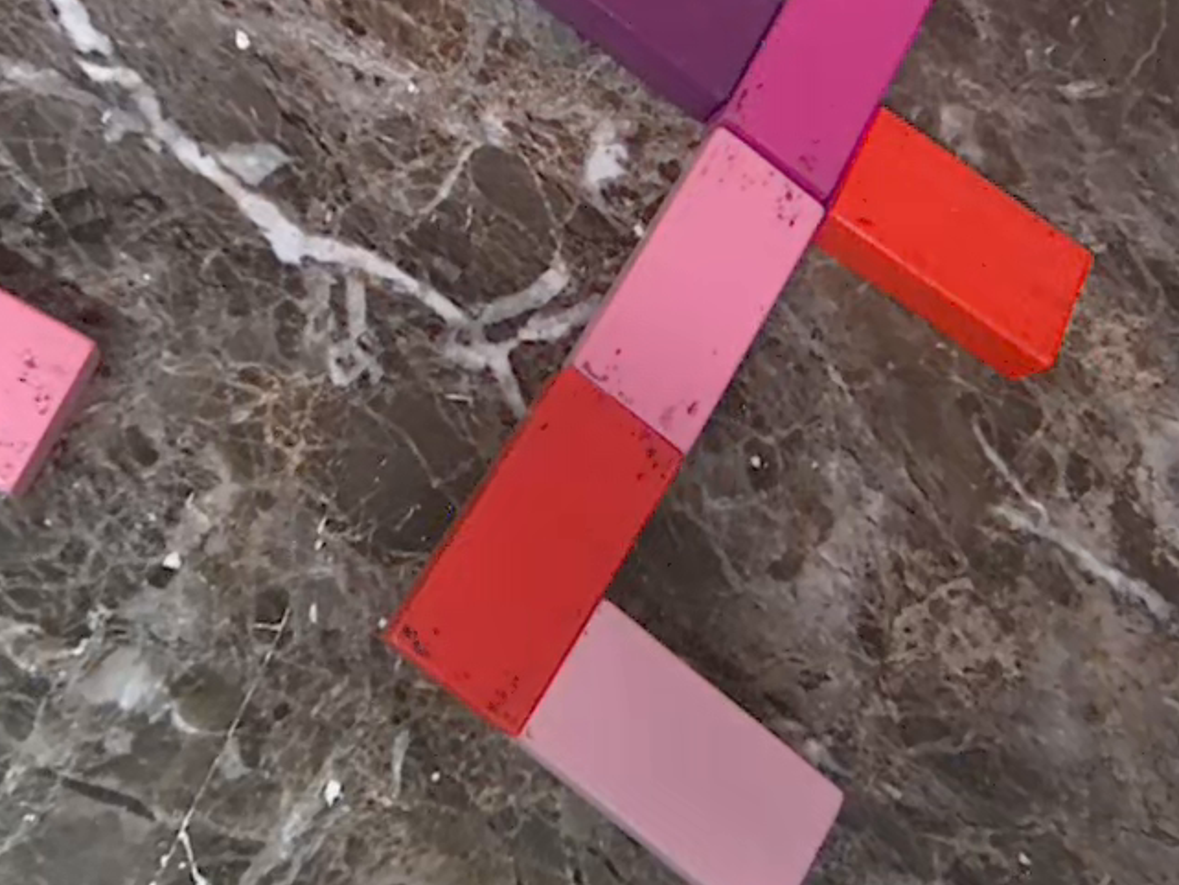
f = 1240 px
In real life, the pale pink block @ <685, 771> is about 0.060 m long.
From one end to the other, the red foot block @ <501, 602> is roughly 0.060 m.
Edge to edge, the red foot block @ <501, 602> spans 0.031 m.
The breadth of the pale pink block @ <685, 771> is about 0.030 m.
